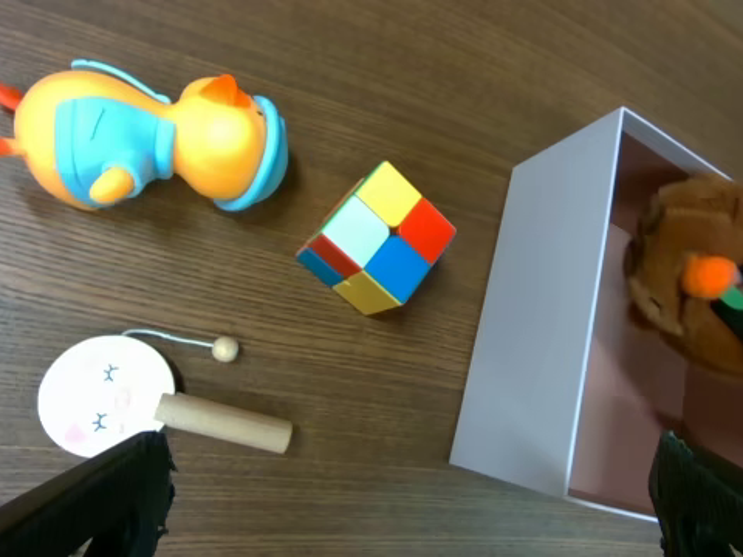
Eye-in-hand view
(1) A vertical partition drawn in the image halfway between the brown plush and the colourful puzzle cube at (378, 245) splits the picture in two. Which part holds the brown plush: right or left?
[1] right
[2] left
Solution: [1] right
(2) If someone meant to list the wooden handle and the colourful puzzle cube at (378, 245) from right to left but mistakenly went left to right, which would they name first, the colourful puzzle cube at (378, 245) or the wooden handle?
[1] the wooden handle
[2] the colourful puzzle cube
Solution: [1] the wooden handle
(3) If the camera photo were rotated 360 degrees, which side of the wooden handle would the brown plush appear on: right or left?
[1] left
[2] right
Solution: [2] right
